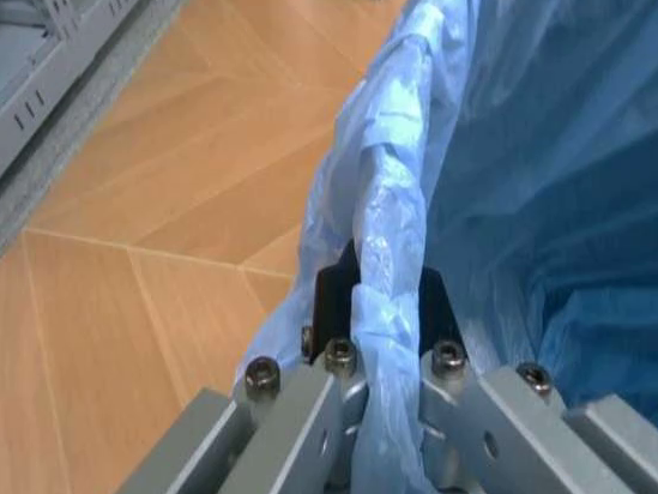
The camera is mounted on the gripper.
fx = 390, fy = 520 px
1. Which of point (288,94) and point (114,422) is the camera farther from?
point (288,94)
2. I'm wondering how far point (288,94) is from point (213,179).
~23.5 centimetres
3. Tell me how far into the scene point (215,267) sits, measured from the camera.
~61.0 centimetres
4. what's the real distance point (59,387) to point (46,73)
~49.3 centimetres
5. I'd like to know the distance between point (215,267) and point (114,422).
~20.7 centimetres
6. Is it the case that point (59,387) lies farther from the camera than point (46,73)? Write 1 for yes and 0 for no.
0
